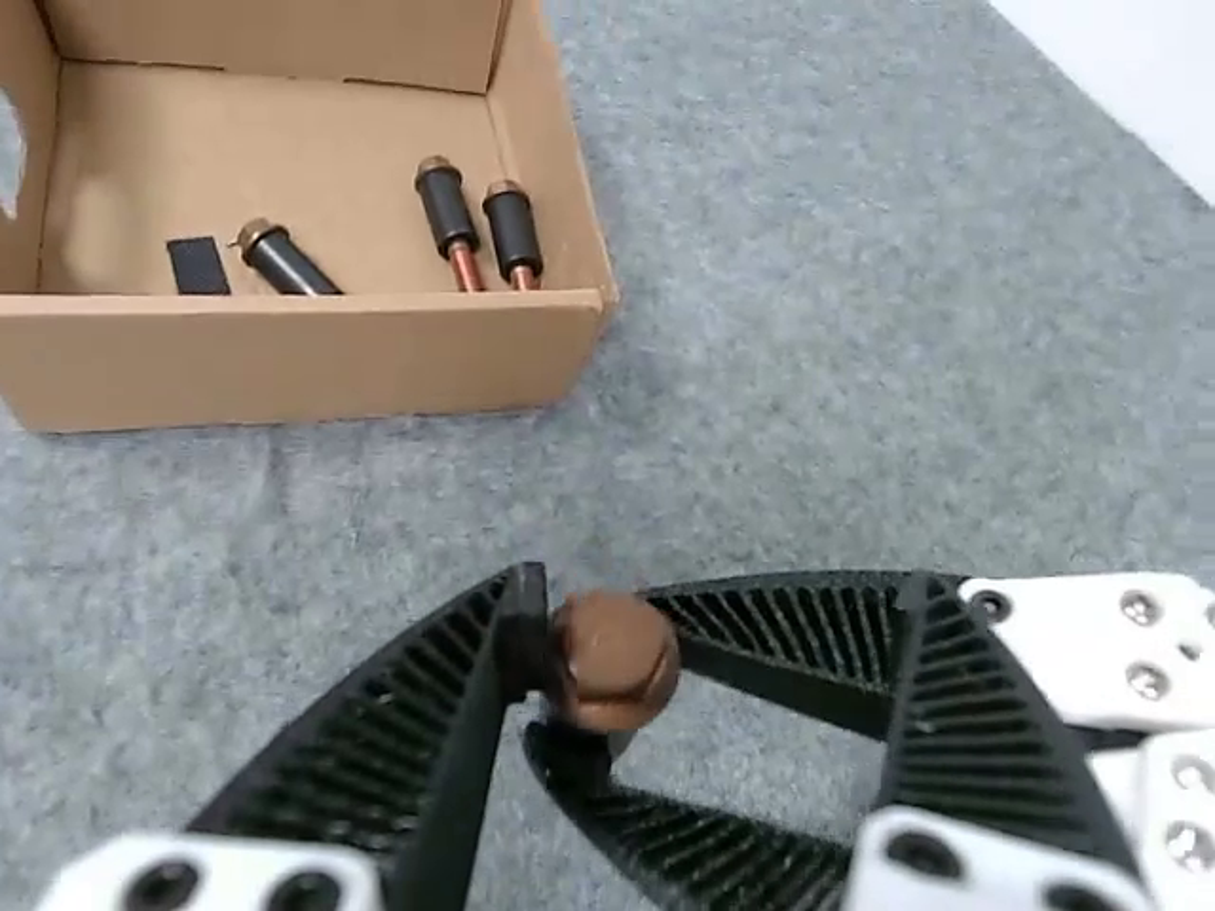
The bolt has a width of 0.018 metres.
